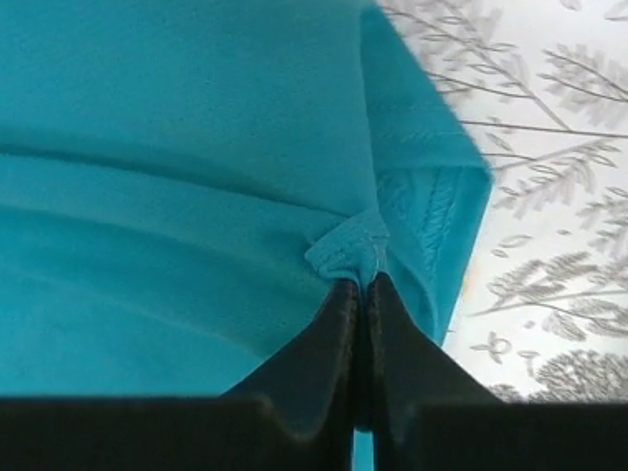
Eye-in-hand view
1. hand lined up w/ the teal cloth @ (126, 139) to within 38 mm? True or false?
false
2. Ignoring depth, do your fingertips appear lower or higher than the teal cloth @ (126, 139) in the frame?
lower
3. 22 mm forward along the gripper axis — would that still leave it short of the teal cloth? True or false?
true
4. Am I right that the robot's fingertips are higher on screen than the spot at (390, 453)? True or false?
true
